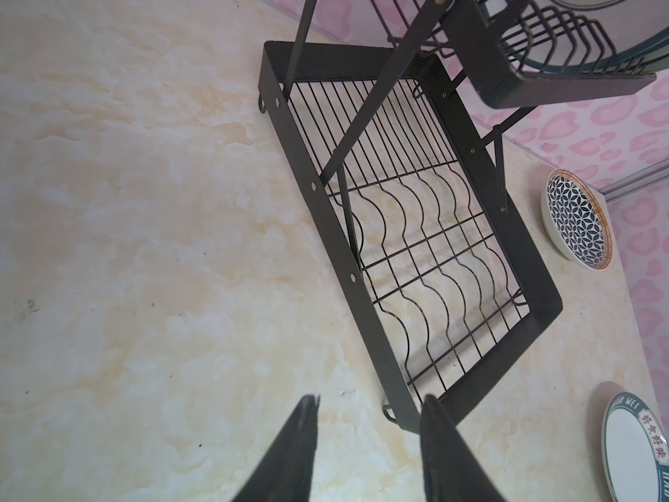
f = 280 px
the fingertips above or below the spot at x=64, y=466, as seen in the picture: above
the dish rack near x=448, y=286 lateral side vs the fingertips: right
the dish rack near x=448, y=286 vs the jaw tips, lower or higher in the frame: higher
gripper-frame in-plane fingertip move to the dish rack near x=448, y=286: right: 113 mm, then down: 132 mm
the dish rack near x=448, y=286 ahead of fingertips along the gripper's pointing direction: 267 mm
